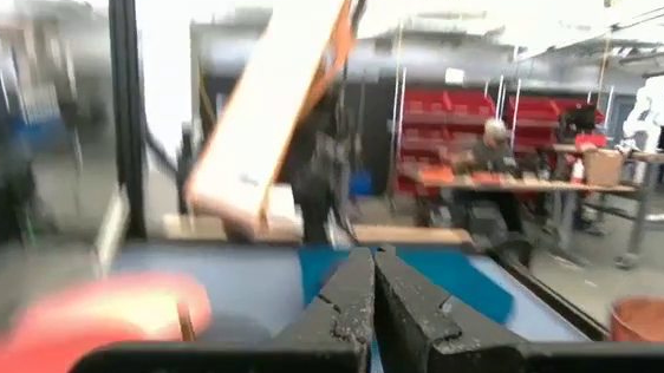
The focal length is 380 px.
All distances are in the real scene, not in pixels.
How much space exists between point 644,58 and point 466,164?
10.270 ft

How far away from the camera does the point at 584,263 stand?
10.542 ft

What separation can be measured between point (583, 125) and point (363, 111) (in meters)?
2.574

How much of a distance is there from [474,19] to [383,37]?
3.694 ft

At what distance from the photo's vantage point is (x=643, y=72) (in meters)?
4.545

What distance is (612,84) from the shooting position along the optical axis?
4595 mm

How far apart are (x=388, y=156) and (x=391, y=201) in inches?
22.53

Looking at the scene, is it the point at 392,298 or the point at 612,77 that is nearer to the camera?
the point at 392,298

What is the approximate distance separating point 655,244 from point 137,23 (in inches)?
190.59

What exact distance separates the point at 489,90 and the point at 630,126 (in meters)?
1.858

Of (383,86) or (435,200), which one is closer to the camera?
(435,200)

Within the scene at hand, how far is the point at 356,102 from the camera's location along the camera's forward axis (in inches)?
191.59

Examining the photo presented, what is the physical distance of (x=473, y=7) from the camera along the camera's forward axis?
465.3cm

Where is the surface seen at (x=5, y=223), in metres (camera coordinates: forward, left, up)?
(0.749, 0.655, -0.075)

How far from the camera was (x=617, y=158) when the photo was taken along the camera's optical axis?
9.826 ft

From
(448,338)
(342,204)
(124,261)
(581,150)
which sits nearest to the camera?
(448,338)

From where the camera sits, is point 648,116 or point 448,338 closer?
point 448,338

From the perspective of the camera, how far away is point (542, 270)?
119.37 inches

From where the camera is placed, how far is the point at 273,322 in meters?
0.496

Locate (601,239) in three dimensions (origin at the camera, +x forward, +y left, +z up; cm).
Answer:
(399.3, -287.2, -56.1)

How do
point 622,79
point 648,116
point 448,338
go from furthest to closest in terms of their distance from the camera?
point 622,79, point 648,116, point 448,338

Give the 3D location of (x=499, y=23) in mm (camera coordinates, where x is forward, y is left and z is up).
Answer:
(4653, -2037, 1993)

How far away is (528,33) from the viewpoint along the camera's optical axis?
4619mm
